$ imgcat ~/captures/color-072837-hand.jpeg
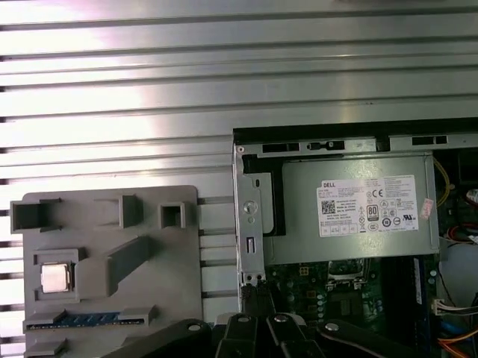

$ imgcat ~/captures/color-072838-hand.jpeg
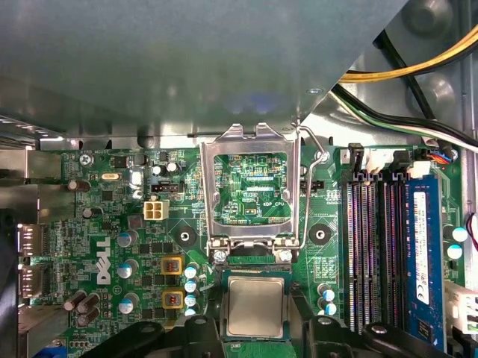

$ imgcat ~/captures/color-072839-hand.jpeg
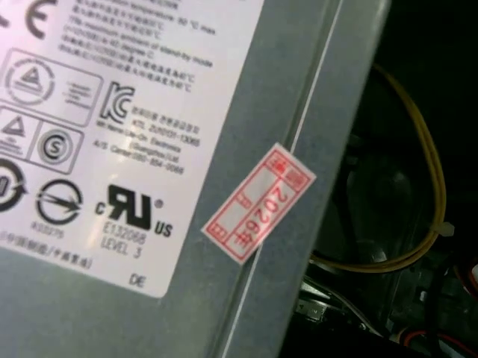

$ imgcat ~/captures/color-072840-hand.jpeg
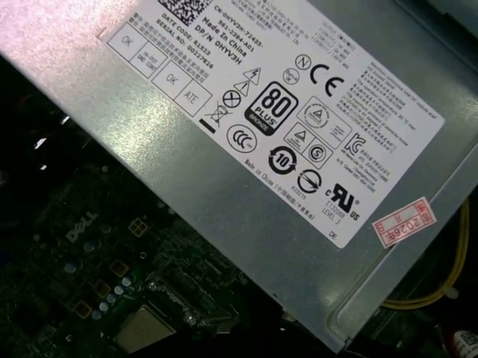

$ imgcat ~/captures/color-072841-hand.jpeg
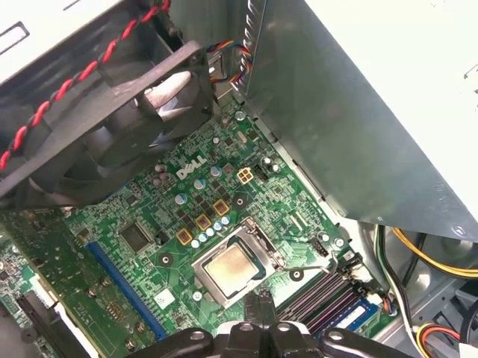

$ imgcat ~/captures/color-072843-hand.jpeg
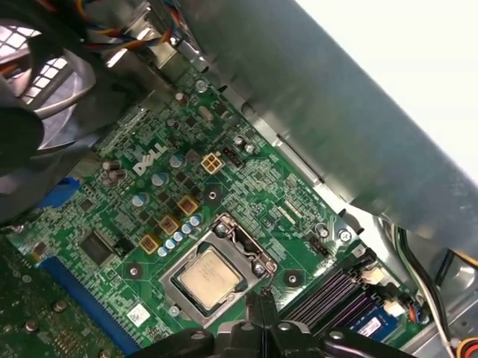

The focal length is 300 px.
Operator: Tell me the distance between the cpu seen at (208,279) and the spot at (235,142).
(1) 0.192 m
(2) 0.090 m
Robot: 2
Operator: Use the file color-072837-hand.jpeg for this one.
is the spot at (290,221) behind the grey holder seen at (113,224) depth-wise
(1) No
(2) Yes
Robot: 1
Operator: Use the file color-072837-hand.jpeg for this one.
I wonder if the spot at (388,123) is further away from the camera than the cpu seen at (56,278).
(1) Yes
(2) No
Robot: 2
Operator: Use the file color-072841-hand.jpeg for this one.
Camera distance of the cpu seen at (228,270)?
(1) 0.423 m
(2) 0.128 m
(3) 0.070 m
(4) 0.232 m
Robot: 4
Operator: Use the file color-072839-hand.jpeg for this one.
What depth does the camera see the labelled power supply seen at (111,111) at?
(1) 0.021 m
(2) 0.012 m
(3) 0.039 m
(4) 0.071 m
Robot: 3
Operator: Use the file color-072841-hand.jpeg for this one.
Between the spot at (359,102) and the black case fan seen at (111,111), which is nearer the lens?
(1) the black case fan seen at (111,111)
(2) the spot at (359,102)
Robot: 1
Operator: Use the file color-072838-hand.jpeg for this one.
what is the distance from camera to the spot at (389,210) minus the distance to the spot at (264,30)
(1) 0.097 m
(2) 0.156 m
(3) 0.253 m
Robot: 1
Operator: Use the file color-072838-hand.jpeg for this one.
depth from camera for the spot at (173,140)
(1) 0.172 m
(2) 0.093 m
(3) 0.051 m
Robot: 1
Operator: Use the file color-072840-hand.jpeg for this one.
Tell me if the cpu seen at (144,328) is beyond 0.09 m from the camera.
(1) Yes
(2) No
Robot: 1
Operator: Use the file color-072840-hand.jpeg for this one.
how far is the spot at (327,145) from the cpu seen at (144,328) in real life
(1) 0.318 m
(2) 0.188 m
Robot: 2
